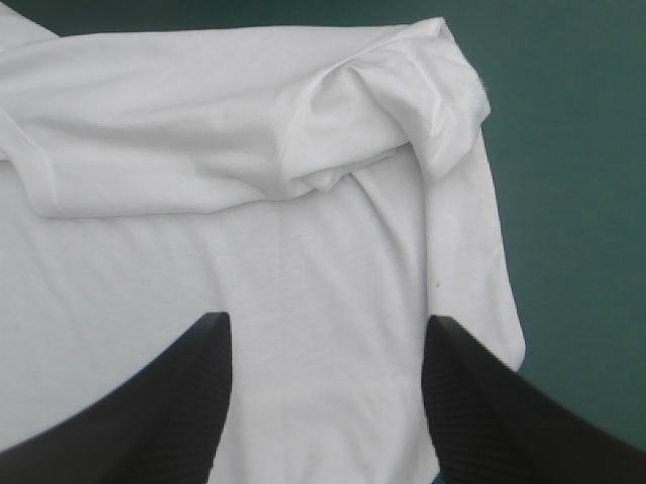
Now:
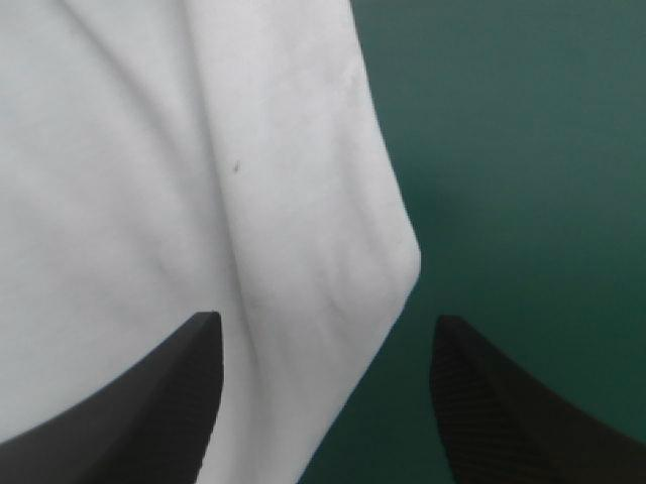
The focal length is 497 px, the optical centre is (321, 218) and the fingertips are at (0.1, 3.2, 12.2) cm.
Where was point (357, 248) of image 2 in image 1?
[492, 336]
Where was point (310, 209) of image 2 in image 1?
[469, 312]
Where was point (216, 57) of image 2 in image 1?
[436, 236]
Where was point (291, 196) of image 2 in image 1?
[461, 303]
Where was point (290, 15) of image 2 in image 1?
[471, 224]
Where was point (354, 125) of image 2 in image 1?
[496, 276]
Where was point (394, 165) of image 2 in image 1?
[514, 298]
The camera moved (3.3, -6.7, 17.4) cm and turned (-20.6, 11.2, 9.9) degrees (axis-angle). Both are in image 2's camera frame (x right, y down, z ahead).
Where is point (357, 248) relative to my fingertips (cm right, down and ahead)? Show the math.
Match in image 1: (492, 336)
Lens distortion: small
Without the rotation = (492, 336) rotated by (20.6, -11.2, -9.9) degrees = (389, 133)
Disparity in y = 133 - 248 = -115 px
Pixels from centre = 133 - 218 = -85 px
Depth = (focal length × move down - pixels from centre × move ahead) / disparity = (497 × (-6.7) - (-85) × 17.4) / (-115) = (-3329.9 - (-1479)) / (-115) = -1850.9 / (-115) = 16.1 cm
Right of the camera = (x - centre x) × depth / focal length = (357 - 321) × 16.1 / 497 = 1.2 cm
Down from the camera = (y - centre y) × depth / focal length = (248 - 218) × 16.1 / 497 = 1.0 cm
Offset = (right, down, depth) - fingertips = (1.2, 1.0, 16.1) - (0.1, 3.2, 12.2) = (1.1, -2.2, 3.9) cm
Is that point where the fingertips would close? no
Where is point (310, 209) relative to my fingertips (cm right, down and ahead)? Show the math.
Match in image 1: (469, 312)
Lens distortion: small
Without the rotation = (469, 312) rotated by (20.6, -11.2, -9.9) degrees = (366, 114)
Disparity in y = 114 - 209 = -95 px
Pixels from centre = 114 - 218 = -104 px
Depth = (focal length × move down - pixels from centre × move ahead) / disparity = (497 × (-6.7) - (-104) × 17.4) / (-95) = (-3329.9 - (-1809.6)) / (-95) = -1520.3 / (-95) = 16.0 cm
Right of the camera = (x - centre x) × depth / focal length = (310 - 321) × 16.0 / 497 = -0.4 cm
Down from the camera = (y - centre y) × depth / focal length = (209 - 218) × 16.0 / 497 = -0.3 cm
Offset = (right, down, depth) - fingertips = (-0.4, -0.3, 16.0) - (0.1, 3.2, 12.2) = (-0.5, -3.5, 3.8) cm
Is that point where the fingertips would close? no
